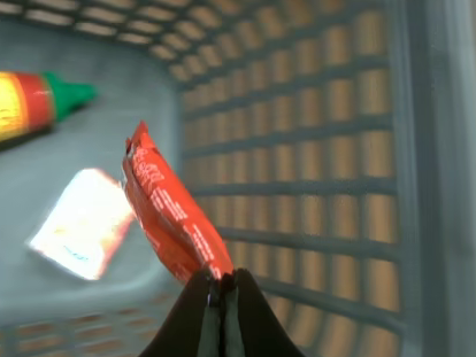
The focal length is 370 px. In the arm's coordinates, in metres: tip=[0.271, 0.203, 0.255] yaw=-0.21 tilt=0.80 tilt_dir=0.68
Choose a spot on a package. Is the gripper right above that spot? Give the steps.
Package: pixel (77, 240)
Where the gripper would land: (55, 232)
Gap right in the image ≈ 0.018 m
Gap up in the image ≈ -0.007 m
Image right, in the arm's axes = (cos(yaw), sin(yaw)) = (cos(-0.21), sin(-0.21)) = (0.978, -0.208)
Image up, in the arm's axes = (-sin(yaw), cos(yaw)) = (0.208, 0.978)
Move = gap right * image right + gap up * image up = 0.018 * (0.978, -0.208) + (-0.007) * (0.208, 0.978) = (0.016, -0.011) m
New position = tip + move = (0.271, 0.203) + (0.016, -0.011) = (0.287, 0.192) m
Distance to move = sqrt(0.016^2 + (-0.011)^2) = 0.019 m
Lined up (within 0.02 m)? 0.019 < 0.02, so yes
